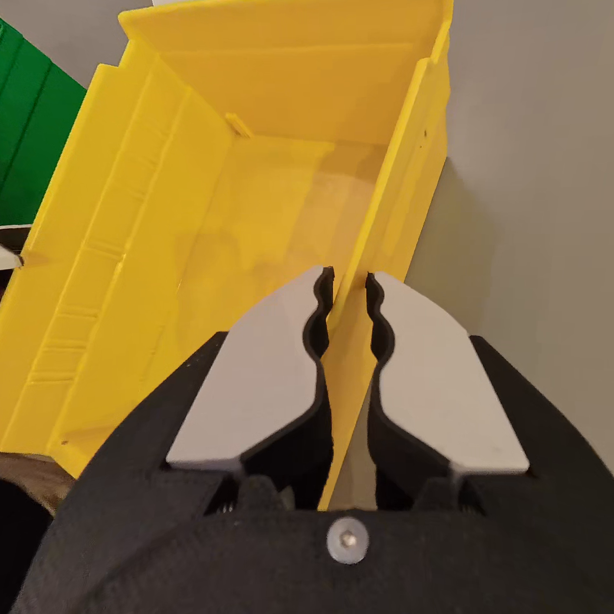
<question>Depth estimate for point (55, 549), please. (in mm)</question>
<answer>57 mm from the camera.</answer>
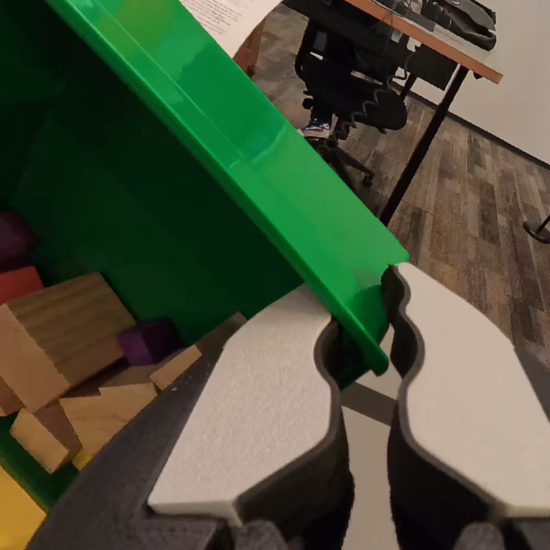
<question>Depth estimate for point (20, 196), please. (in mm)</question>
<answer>271 mm from the camera.</answer>
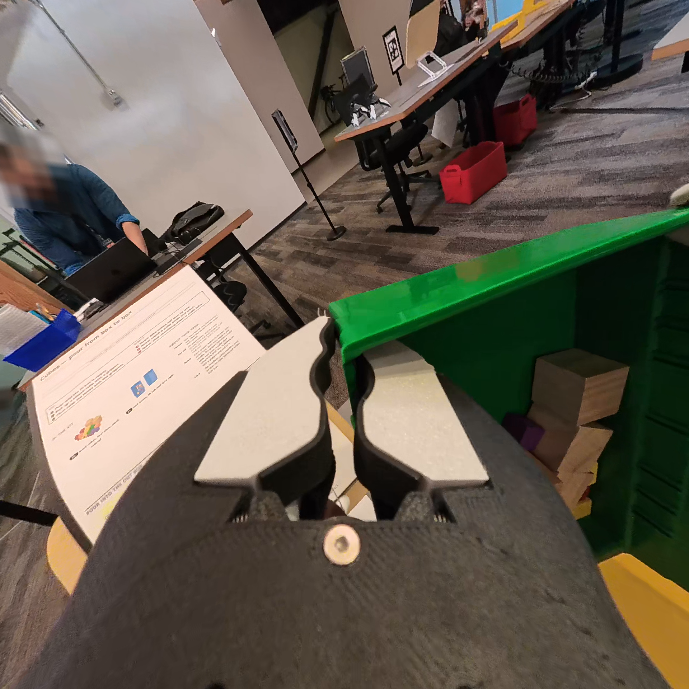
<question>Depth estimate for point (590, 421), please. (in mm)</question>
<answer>199 mm from the camera.</answer>
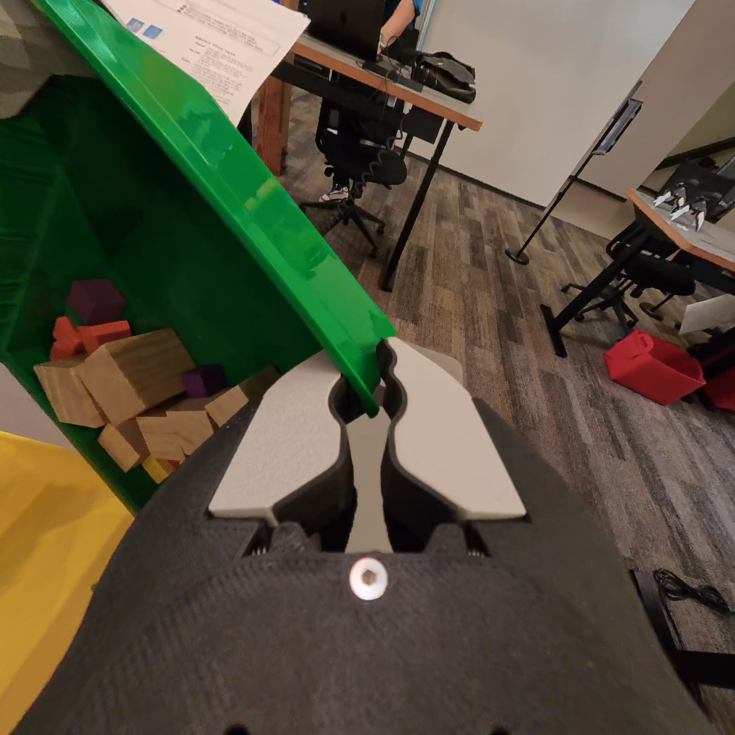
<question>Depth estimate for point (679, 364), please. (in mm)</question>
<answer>2093 mm from the camera.</answer>
